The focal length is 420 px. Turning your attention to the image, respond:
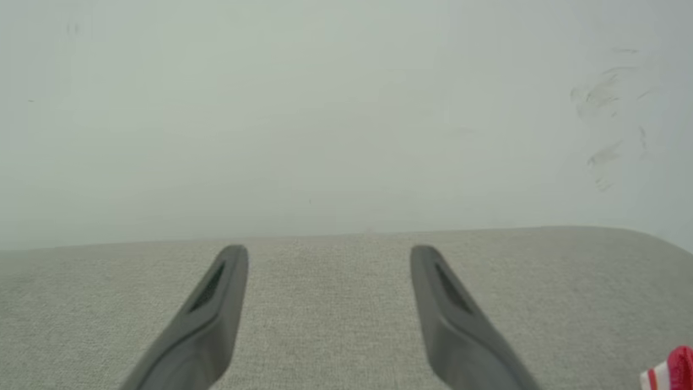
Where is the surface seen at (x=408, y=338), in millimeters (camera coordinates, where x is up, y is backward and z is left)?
(-103, -290, -44)

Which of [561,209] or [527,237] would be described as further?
[561,209]

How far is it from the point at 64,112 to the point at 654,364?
0.767m

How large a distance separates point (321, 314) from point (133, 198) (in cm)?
48.6

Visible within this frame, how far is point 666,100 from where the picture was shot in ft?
1.995

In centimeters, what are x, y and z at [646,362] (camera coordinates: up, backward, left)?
(-11.0, -26.6, -19.8)

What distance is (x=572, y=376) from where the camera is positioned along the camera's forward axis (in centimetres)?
25.6

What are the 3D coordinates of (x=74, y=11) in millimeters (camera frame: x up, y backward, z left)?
(258, -569, 381)

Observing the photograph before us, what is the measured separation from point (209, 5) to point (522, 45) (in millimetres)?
427

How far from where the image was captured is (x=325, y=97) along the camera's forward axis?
1.995 feet

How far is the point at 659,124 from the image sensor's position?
62.0 centimetres

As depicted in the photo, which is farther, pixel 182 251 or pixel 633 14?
pixel 633 14

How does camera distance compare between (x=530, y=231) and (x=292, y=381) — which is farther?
(x=530, y=231)

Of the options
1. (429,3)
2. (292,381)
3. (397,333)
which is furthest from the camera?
(429,3)

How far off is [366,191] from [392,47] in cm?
20.9

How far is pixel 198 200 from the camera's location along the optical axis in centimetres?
66.2

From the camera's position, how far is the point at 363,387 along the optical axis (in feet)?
0.817

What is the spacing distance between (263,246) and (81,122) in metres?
0.398

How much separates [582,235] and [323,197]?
358mm

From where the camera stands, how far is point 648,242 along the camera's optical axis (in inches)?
17.51

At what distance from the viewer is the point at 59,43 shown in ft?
1.913

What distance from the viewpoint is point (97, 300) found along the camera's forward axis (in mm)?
353

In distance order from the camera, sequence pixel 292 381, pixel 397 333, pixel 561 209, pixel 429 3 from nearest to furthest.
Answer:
pixel 292 381 → pixel 397 333 → pixel 429 3 → pixel 561 209
